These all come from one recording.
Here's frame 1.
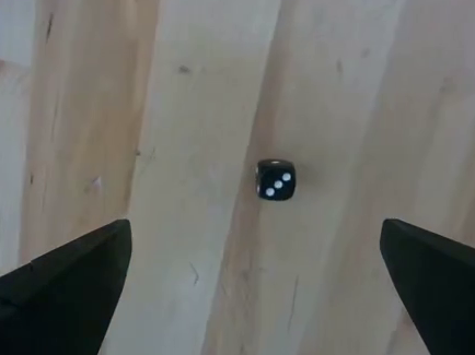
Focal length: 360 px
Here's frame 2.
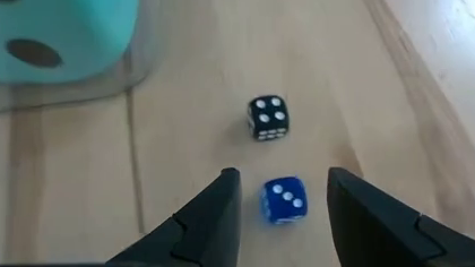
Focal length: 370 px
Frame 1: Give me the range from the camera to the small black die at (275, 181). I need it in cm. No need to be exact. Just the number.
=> 14
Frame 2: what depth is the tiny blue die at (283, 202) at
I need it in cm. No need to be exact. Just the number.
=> 13
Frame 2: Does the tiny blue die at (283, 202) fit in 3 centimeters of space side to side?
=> yes
